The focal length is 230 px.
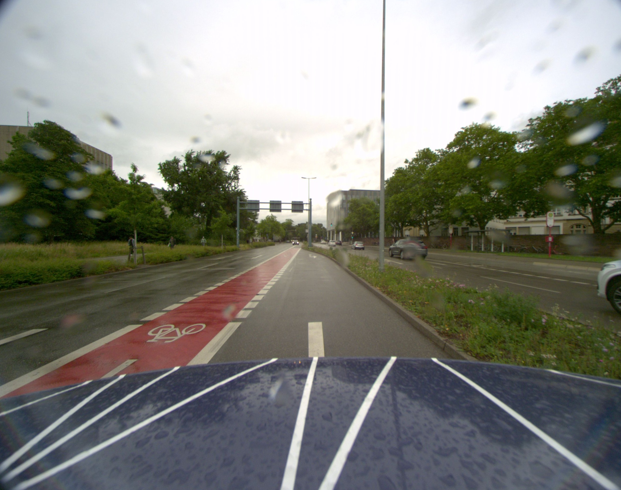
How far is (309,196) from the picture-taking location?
40.2 meters

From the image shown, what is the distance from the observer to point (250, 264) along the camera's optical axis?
16.1 m

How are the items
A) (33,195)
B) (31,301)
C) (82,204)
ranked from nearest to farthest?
1. (31,301)
2. (33,195)
3. (82,204)

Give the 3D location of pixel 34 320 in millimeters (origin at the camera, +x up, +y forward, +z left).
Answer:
(-1692, 5353, 6166)

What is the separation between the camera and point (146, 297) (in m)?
7.19

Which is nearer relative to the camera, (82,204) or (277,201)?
(82,204)

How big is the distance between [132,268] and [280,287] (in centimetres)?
1001

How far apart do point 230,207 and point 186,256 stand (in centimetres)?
3262

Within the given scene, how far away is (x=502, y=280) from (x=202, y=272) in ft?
46.9

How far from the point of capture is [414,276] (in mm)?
8370

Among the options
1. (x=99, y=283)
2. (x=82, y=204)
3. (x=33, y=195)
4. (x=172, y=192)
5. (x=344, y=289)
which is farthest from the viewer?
(x=172, y=192)

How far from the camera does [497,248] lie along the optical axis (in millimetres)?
30495

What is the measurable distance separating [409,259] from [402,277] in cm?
1019

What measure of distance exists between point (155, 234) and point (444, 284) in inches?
1425

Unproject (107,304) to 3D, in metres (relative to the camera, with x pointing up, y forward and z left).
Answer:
(-1.66, 6.65, 5.70)

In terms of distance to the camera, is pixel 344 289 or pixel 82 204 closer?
pixel 344 289

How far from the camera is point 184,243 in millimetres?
34675

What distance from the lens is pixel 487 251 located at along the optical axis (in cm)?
2623

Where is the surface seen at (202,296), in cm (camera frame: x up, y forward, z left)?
(-158, 727, 332)

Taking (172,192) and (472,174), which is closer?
(472,174)

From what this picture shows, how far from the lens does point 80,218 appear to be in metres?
20.5

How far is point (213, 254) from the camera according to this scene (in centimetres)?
2334

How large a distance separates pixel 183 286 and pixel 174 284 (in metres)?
0.74
